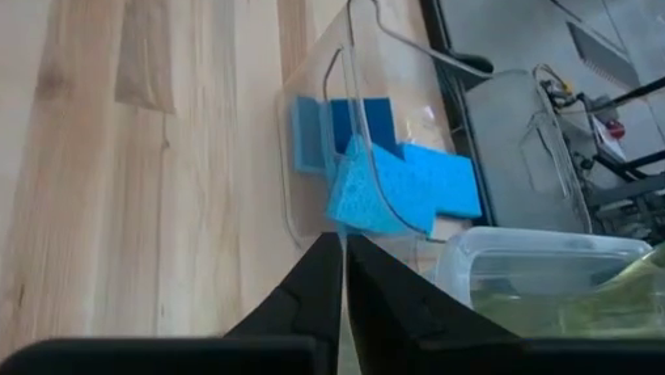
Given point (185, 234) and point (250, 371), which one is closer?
point (250, 371)

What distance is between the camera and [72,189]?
0.23m

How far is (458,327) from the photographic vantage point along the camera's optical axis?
63 millimetres

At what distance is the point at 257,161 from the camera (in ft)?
1.06

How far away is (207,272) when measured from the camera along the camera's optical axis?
0.27 meters

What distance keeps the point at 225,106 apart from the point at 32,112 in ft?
0.43

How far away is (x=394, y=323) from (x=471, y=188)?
42.7cm

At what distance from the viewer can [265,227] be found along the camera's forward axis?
1.009 feet

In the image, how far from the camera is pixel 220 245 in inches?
11.09

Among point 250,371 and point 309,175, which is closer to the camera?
point 250,371

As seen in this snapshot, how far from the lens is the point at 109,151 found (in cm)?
25.7

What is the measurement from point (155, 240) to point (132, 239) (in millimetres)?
13

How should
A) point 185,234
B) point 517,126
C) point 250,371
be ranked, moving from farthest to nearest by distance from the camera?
point 517,126, point 185,234, point 250,371

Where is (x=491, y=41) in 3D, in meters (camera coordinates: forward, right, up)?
(2.885, 1.053, 0.973)

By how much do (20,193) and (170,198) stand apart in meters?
0.08

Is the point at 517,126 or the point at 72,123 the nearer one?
the point at 72,123

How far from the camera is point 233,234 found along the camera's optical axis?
0.29 m

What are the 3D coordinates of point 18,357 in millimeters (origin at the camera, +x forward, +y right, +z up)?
(34, -27, -14)

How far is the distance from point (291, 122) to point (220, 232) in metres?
0.12

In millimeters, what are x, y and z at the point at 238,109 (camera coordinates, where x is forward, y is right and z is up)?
(331, -74, 61)

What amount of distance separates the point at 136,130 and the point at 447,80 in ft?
1.30

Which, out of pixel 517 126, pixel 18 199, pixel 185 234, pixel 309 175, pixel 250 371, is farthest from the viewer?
pixel 517 126

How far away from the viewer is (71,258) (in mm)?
223
